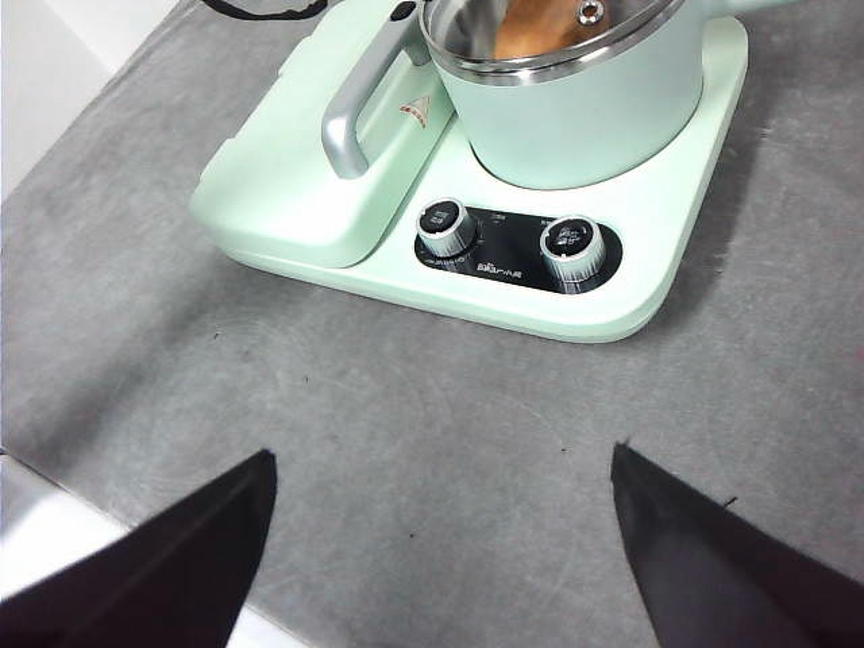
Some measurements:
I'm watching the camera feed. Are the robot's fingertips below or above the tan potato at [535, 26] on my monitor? below
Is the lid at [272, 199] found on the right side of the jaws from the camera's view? no
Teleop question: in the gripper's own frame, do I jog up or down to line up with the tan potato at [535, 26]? up
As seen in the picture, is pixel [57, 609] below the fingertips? yes
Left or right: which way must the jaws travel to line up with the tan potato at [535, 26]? right
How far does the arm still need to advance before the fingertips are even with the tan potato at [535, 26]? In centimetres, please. about 26.8 centimetres
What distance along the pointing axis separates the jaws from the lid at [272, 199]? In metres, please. about 0.330 metres
